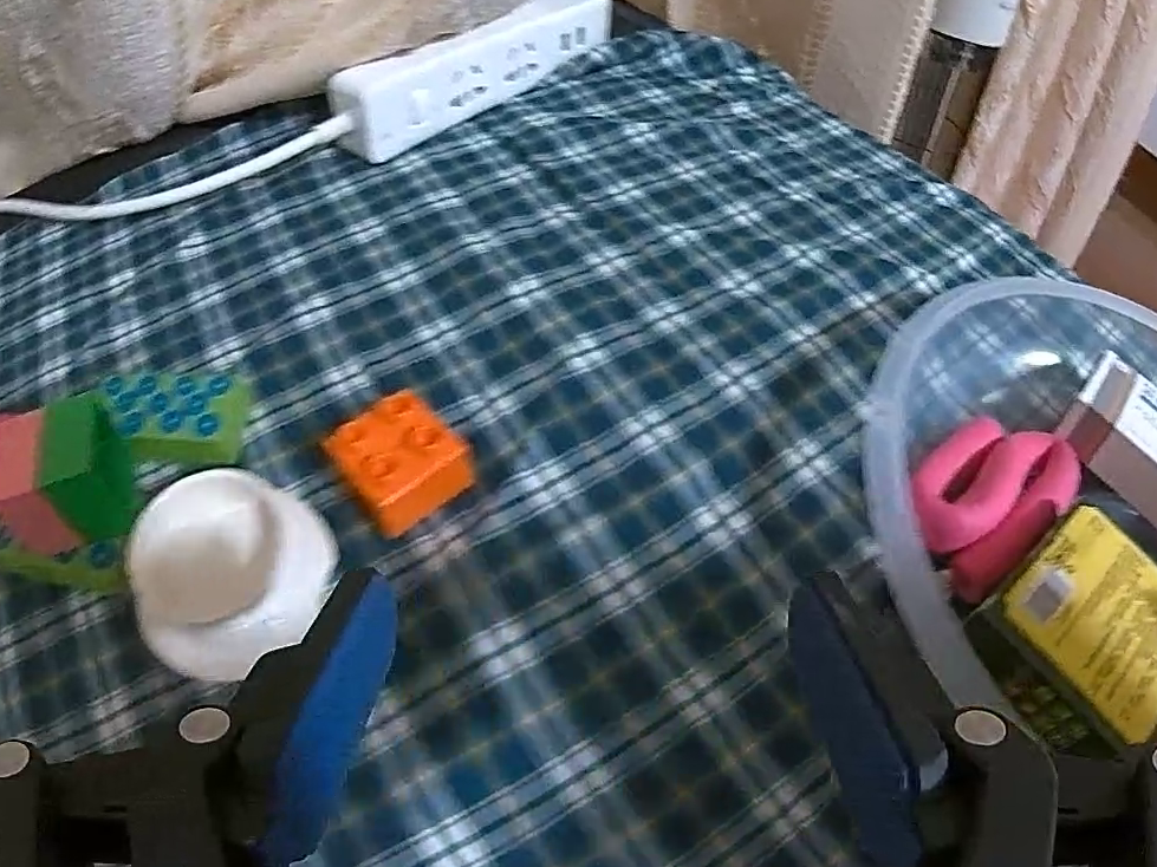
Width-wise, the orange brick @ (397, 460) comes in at 0.034 metres.
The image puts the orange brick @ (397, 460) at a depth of 0.204 metres.
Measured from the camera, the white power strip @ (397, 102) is 0.328 metres away.
